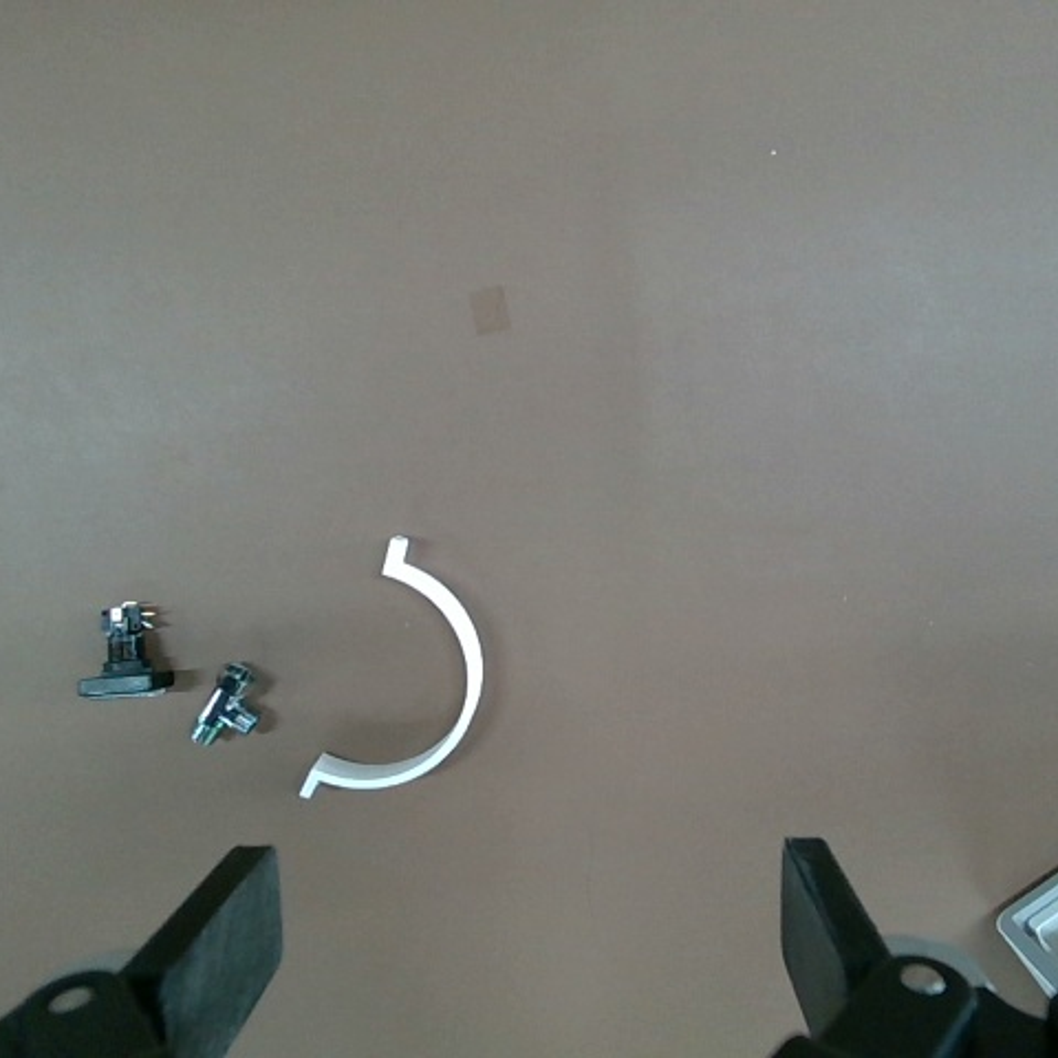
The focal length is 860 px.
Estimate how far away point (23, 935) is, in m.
0.632
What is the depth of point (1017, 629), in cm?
59.9
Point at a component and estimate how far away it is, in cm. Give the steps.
Position in the image: (128, 677)
Edges: (125, 602), (125, 695)
Size in pixels = 695 - 602 = 93 px
True size ≈ 6.5 cm
Depth = focal length × true size / size in pixels = 860 × 6.5 / 93 = 60.1 cm
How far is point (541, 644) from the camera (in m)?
0.605
